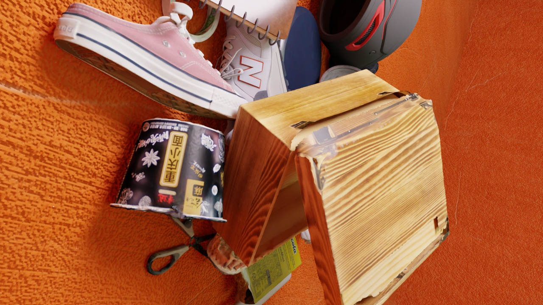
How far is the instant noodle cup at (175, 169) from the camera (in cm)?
48.4
